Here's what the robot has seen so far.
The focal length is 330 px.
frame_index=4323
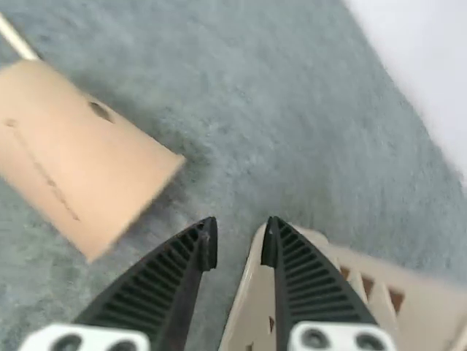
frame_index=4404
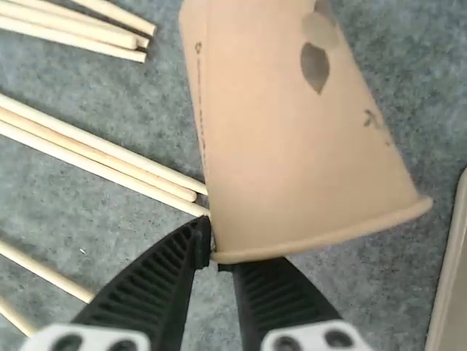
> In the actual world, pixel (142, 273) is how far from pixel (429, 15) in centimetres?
Looks like 16.6 cm.
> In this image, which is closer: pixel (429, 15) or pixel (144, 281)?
Pixel (144, 281).
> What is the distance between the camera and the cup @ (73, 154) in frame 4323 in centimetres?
About 14.6 cm.
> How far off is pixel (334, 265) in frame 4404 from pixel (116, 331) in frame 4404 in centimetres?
About 13.3 cm apart.
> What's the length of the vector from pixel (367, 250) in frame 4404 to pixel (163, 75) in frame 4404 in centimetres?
It comes to 13.8 cm.
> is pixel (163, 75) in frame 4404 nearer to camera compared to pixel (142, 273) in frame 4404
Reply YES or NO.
NO
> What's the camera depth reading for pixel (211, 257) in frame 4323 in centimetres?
I'd estimate 12.8 cm.
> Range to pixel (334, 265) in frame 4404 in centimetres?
17.9 cm or so.
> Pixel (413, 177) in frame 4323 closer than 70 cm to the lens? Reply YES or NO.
YES
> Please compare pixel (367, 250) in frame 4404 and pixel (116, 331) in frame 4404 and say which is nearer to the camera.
pixel (116, 331) in frame 4404
